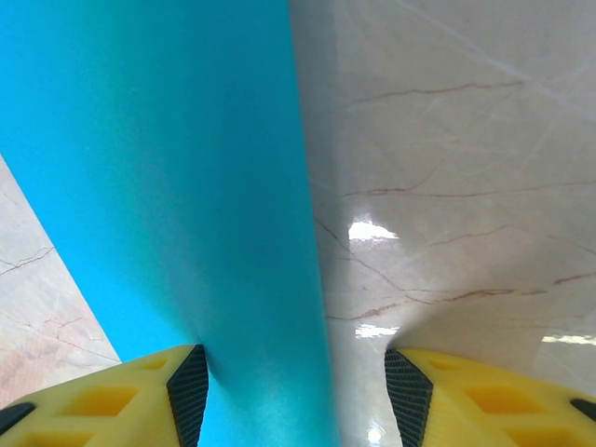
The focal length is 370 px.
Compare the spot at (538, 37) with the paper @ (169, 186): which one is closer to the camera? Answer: The spot at (538, 37).
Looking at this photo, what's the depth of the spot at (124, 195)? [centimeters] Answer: 8.5 cm.
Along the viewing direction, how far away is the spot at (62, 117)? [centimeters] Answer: 8.0 cm.
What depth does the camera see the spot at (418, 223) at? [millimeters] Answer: 68 mm.
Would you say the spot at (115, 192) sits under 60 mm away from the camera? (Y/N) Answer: N.
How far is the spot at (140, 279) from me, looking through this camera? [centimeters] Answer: 10.0 cm.
